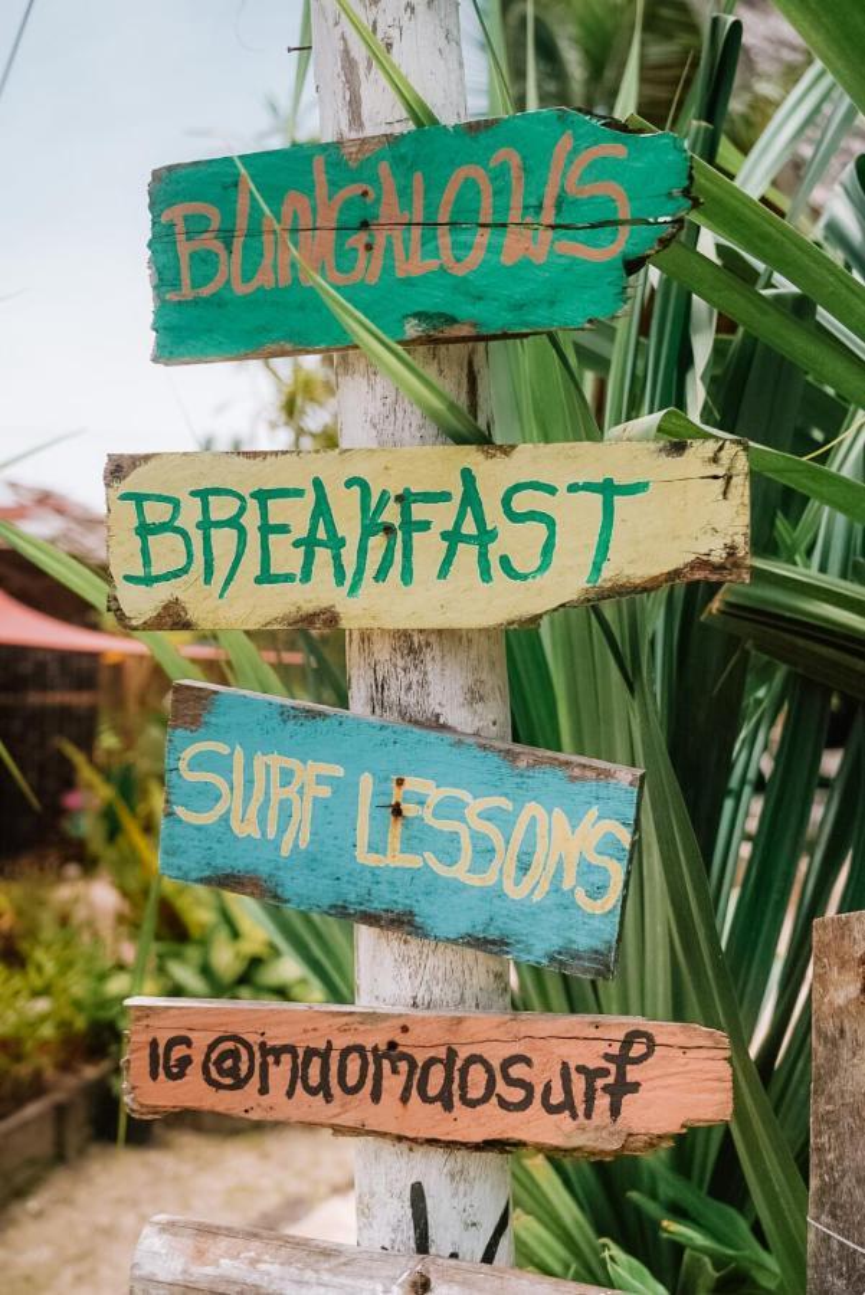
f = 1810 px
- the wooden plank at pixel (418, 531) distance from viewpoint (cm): 161
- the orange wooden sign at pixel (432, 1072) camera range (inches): 64
